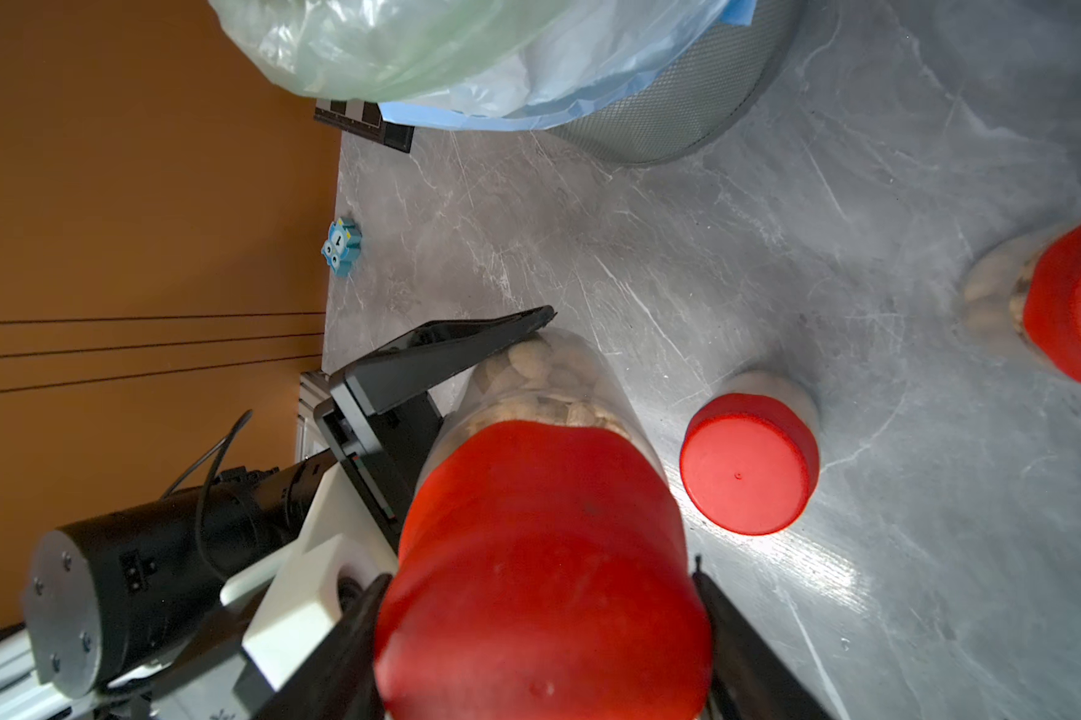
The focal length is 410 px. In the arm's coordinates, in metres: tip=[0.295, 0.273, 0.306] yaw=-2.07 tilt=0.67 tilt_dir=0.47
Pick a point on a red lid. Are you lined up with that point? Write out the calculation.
Red lid: pixel (749, 447)
Going straight down, the gripper lands at: (545, 596)
Gap right in the image ≈ 0.022 m
Gap up in the image ≈ -0.005 m, after correcting for the viewing angle (in raw pixels, the point is above the landing spot)
Image right, in the arm's axes = (cos(yaw), sin(yaw)) = (cos(-2.07), sin(-2.07)) = (-0.479, -0.878)
Image up, in the arm's axes = (-sin(yaw), cos(yaw)) = (0.878, -0.479)
Move = gap right * image right + gap up * image up = 0.022 * (-0.479, -0.878) + (-0.005) * (0.878, -0.479) = (-0.015, -0.017) m
Target = tip + move = (0.295, 0.273) + (-0.015, -0.017) = (0.280, 0.256) m
Length of the move = sqrt((-0.015)^2 + (-0.017)^2) = 0.023 m
Lined up (within 0.02 m)? 0.023 >= 0.02, so no
